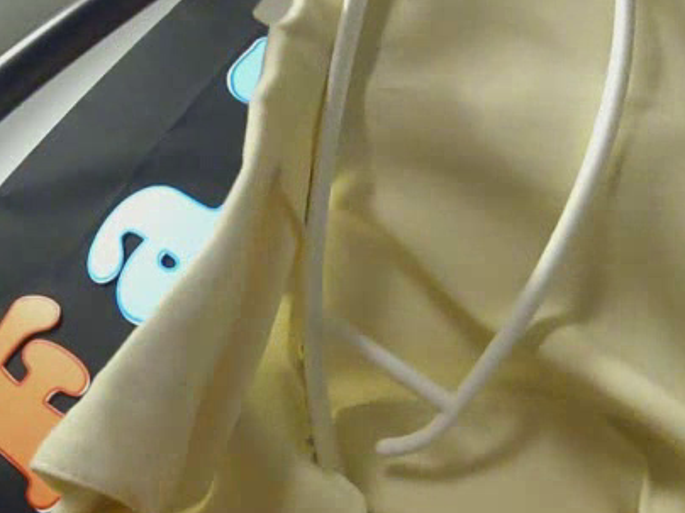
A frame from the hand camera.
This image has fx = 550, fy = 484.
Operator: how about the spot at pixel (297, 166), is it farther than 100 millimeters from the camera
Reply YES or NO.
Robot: YES
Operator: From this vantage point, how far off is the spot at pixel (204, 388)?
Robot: 136 millimeters
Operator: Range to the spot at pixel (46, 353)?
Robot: 724 millimeters
